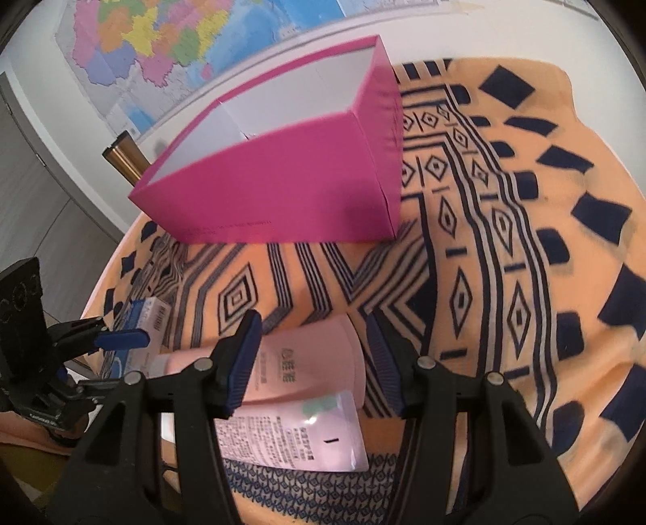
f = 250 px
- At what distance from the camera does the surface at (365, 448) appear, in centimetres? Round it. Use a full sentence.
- The surface at (365, 448) sits 10 centimetres from the camera.
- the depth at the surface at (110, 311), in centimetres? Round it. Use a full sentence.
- Measured from the camera, the surface at (110, 311) is 31 centimetres away.
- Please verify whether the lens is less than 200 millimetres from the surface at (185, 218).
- No.
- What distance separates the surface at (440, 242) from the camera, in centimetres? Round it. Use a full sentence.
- From the viewpoint of this photo, the surface at (440, 242) is 16 centimetres away.
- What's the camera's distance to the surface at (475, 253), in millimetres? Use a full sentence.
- The camera is separated from the surface at (475, 253) by 139 millimetres.
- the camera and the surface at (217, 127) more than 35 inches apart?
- No.
